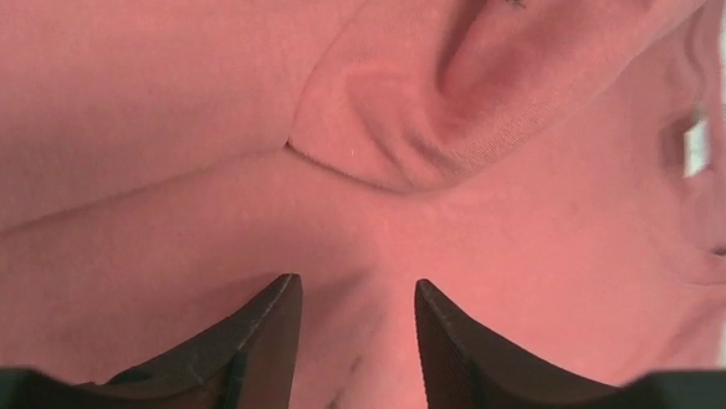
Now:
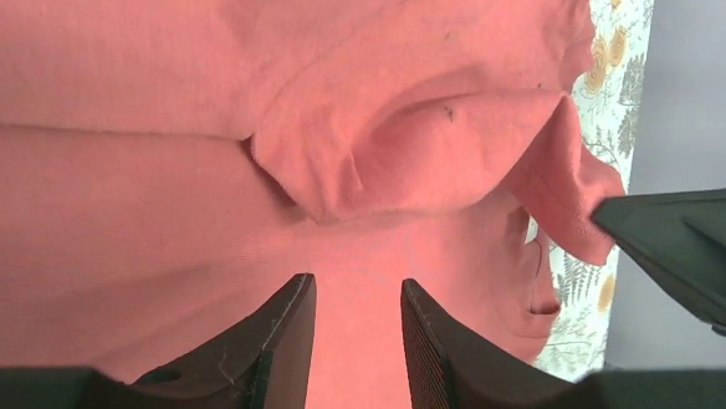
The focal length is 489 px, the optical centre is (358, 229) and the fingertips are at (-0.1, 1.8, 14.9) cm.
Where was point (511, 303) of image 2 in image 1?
[684, 248]
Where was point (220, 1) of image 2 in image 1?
[209, 4]
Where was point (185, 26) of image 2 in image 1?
[180, 50]
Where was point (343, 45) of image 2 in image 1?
out of view
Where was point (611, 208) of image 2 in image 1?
out of view
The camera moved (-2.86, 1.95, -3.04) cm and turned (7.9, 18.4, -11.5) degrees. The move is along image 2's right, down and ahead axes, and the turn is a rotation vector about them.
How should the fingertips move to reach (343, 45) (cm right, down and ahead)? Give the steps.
Same point in image 1: out of view, so can't triangulate
Depth ≈ 17.2 cm
Right of the camera = (x − centre x) × depth / focal length = (343 − 358) × 17.2 / 489 = -0.5 cm
Down from the camera = (y − centre y) × depth / focal length = (45 − 229) × 17.2 / 489 = -6.5 cm
Offset = (right, down, depth) − fingertips = (-0.5, -6.5, 17.2) − (-0.1, 1.8, 14.9) = (-0.4, -8.3, 2.3) cm
Between the fingers? no
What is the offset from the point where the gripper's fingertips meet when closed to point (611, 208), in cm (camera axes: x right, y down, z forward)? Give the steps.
Same point in image 1: out of view, so can't triangulate
Depth ≈ 21.2 cm
Right of the camera = (x − centre x) × depth / focal length = (611 − 358) × 21.2 / 489 = 11.0 cm
Down from the camera = (y − centre y) × depth / focal length = (208 − 229) × 21.2 / 489 = -0.9 cm
Offset = (right, down, depth) − fingertips = (11.0, -0.9, 21.2) − (-0.1, 1.8, 14.9) = (11.1, -2.7, 6.3) cm
Between the fingers? no
